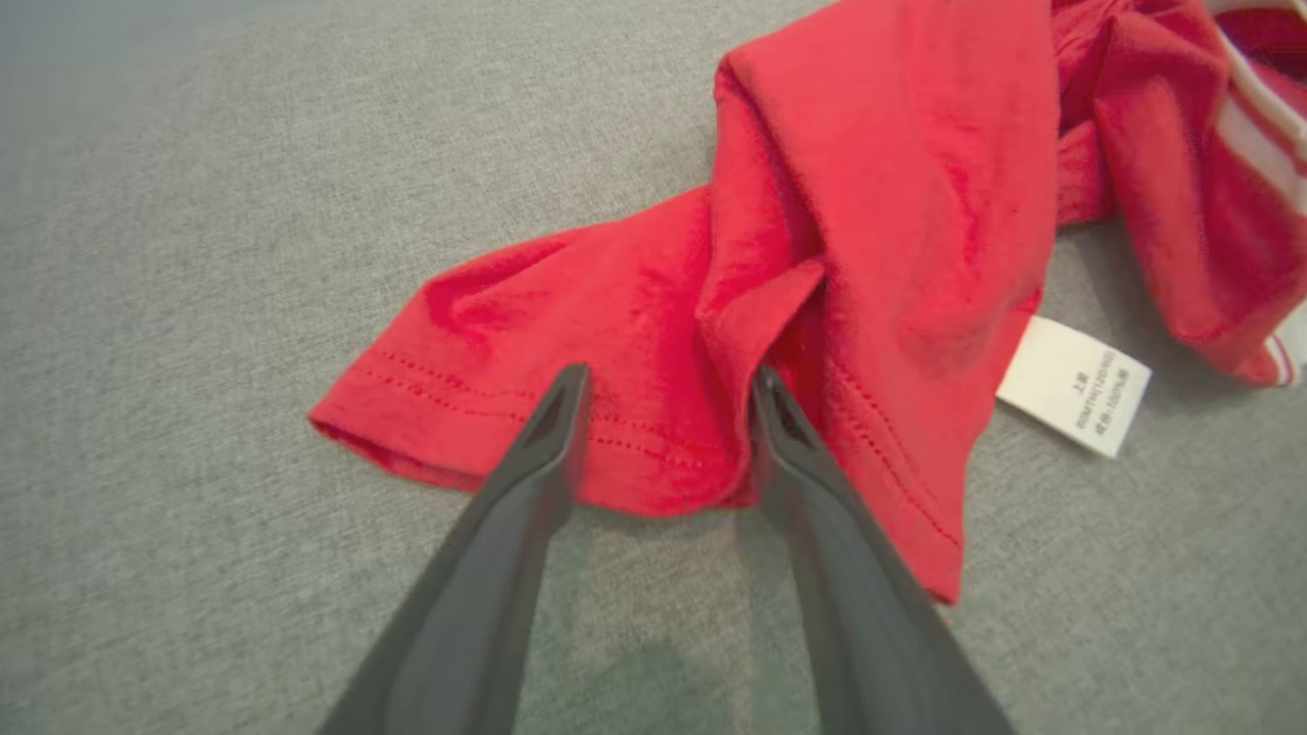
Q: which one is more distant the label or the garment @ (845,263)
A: label
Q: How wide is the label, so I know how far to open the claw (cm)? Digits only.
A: 3.1
